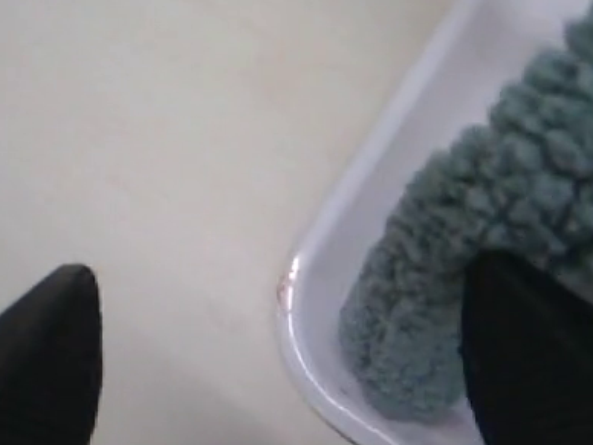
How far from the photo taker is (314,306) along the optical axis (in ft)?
0.68

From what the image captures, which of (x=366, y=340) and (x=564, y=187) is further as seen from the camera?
(x=366, y=340)

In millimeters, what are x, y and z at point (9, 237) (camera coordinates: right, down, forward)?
(-88, 5, 230)

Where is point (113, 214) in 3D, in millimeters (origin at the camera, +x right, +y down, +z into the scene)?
(-55, -2, 227)

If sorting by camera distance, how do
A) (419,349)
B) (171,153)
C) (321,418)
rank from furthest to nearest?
(171,153)
(321,418)
(419,349)

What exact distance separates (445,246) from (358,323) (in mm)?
53

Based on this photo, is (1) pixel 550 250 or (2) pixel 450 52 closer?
(1) pixel 550 250

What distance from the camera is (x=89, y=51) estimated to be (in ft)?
0.81

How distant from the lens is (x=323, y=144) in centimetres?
22.4

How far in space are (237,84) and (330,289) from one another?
0.237 ft

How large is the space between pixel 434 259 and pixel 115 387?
112 millimetres

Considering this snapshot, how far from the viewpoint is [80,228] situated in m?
0.23

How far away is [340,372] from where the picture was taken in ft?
0.66

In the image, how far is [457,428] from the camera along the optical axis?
194 mm

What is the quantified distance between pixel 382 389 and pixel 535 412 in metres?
0.09

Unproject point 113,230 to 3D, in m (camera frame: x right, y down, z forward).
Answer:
(-0.055, 0.002, 0.226)

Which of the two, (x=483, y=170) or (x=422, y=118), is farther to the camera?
(x=422, y=118)

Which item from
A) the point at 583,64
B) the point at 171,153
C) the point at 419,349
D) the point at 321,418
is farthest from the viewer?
the point at 171,153

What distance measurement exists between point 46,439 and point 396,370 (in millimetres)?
94

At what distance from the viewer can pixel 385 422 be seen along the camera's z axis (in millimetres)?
197

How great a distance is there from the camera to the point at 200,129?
9.14 inches

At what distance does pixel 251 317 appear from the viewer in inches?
8.32
